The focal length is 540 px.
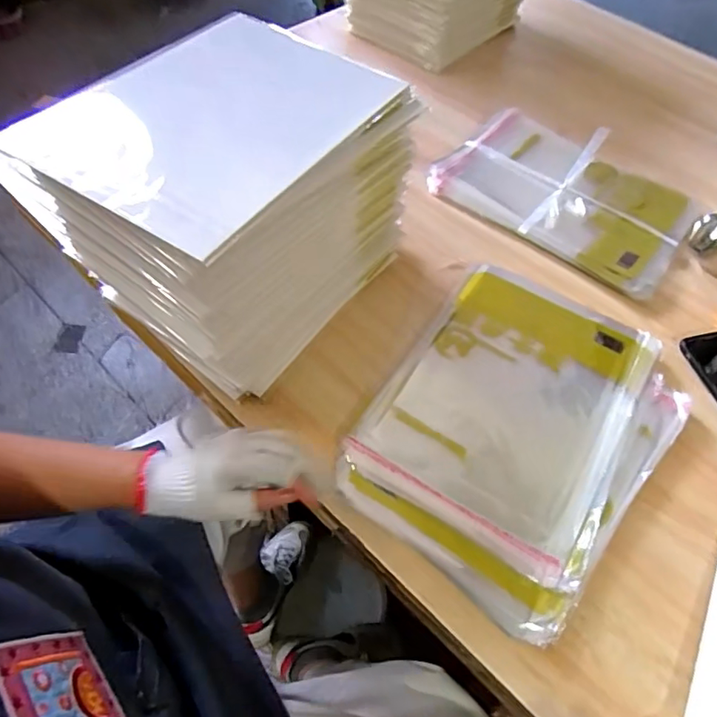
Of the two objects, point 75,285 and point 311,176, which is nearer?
point 311,176

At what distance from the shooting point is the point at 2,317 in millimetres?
1513

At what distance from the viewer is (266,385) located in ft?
1.874

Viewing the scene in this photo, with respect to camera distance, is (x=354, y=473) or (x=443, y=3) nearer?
(x=354, y=473)

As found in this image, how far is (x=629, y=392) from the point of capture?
0.611 m

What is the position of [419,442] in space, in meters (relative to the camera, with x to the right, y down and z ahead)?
(0.063, 0.089, 0.564)

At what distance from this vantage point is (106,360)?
1457 mm

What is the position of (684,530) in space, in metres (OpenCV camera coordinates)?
(0.327, 0.173, 0.545)

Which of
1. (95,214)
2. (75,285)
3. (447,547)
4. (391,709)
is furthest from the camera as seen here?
(75,285)

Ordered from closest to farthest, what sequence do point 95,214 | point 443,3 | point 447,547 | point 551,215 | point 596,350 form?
1. point 95,214
2. point 447,547
3. point 596,350
4. point 551,215
5. point 443,3

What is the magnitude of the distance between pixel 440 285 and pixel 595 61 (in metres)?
0.586

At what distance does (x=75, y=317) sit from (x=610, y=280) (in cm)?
139.7

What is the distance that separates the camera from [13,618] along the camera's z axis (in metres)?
0.298

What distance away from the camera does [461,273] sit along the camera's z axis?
705 mm

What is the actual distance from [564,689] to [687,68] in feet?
3.267

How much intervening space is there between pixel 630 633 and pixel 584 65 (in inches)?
35.88

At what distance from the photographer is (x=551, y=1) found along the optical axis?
1080mm

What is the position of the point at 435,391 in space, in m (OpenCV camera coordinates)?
(0.084, 0.037, 0.593)

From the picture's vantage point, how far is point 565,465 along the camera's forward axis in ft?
1.773

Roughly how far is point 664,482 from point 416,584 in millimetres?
286

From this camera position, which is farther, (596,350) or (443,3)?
(443,3)

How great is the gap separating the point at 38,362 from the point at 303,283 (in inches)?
49.04

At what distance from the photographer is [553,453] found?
1.797 ft
